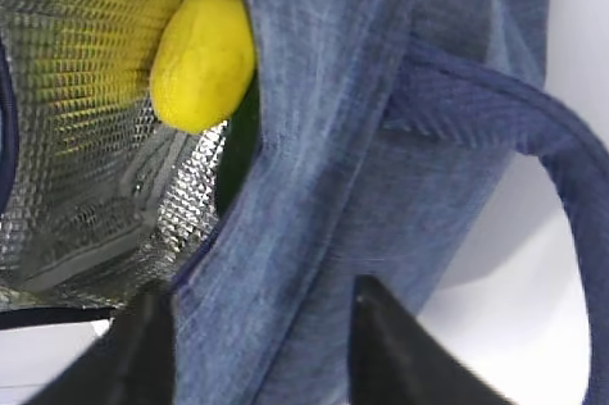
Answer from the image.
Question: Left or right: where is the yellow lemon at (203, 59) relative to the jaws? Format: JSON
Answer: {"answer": "left"}

